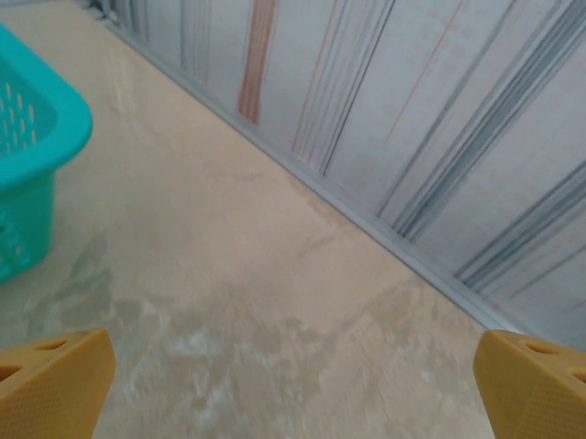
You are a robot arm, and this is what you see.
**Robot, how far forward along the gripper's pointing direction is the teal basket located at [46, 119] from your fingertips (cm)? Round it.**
10 cm.

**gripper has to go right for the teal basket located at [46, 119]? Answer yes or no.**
No.

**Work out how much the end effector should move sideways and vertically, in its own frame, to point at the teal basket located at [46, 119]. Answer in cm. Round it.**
11 cm left and 4 cm up.

